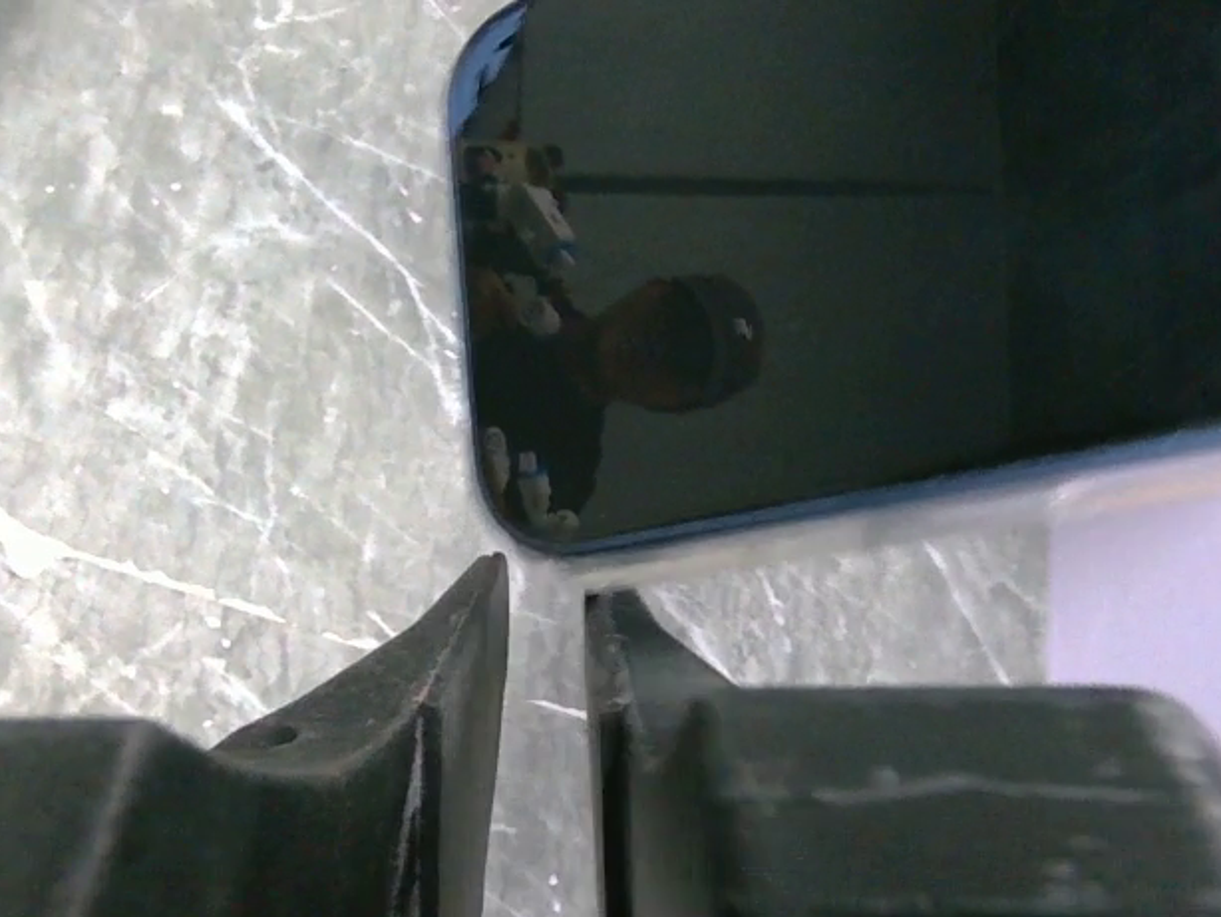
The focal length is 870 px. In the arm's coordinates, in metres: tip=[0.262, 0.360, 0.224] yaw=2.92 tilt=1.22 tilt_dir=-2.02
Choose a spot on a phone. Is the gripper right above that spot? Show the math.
Phone: at (931, 267)
Spot straight below the gripper: (547, 581)
Error right in the picture ~ -0.010 m (as if seen from straight overhead; perspective puts the point's pixel right of the landing spot)
Error up in the picture ~ 0.015 m
Picture right, in the arm's axes = (cos(yaw), sin(yaw)) = (cos(2.92), sin(2.92)) = (-0.976, 0.220)
Picture up, in the arm's axes = (-sin(yaw), cos(yaw)) = (-0.220, -0.976)
Move = error right * picture right + error up * picture up = -0.010 * (-0.976, 0.220) + 0.015 * (-0.220, -0.976) = (0.006, -0.017) m
Target = tip + move = (0.262, 0.360) + (0.006, -0.017) = (0.268, 0.343) m
Distance to move = sqrt(0.006**2 + (-0.017)**2) = 0.018 m
Lined up (within 0.02 m)? 0.018 < 0.02, so yes
